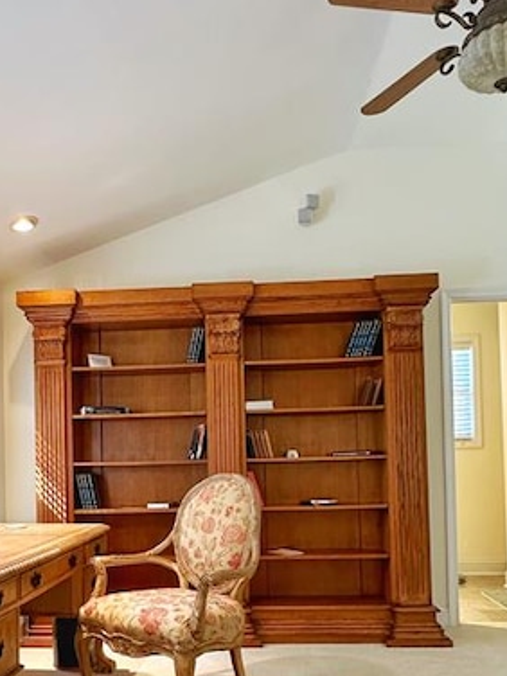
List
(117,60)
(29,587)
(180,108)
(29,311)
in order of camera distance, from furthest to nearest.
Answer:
(29,311) > (180,108) > (117,60) > (29,587)

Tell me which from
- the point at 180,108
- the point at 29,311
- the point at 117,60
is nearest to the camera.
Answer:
the point at 117,60

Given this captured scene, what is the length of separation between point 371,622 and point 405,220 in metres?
2.58

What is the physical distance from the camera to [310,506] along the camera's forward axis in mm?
3897

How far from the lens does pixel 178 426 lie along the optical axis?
4.33m

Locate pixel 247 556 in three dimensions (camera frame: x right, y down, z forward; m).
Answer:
(-0.03, 0.94, 2.67)

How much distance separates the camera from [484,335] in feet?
20.4

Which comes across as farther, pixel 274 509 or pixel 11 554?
pixel 274 509

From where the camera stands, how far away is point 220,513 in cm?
286

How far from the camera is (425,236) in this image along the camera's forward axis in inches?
180

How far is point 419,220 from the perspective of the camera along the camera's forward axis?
4602mm

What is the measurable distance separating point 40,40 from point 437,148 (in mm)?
2931

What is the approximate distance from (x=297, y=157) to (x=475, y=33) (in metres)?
2.05

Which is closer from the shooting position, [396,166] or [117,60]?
[117,60]

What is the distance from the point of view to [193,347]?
425 cm

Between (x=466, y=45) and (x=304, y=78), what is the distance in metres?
1.15

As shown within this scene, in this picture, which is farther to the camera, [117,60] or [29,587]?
[117,60]

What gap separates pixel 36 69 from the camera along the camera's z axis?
2.64 metres

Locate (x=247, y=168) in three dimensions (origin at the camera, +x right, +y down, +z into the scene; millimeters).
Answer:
(-65, -981, 4267)

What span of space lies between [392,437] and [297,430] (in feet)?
2.09

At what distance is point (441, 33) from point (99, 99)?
5.50ft

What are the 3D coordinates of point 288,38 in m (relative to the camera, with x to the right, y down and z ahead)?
(0.13, -1.22, 3.08)

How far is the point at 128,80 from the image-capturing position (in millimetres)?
2932
